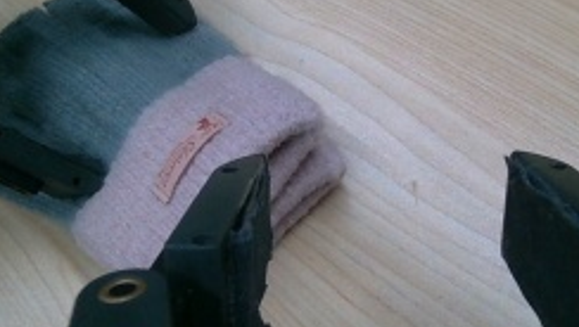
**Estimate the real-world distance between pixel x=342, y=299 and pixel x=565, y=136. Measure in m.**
0.105

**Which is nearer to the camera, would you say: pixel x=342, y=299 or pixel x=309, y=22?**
pixel x=342, y=299

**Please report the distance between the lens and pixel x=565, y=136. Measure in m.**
0.187

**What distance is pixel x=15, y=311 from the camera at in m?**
0.191

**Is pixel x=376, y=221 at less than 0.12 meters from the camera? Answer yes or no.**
No

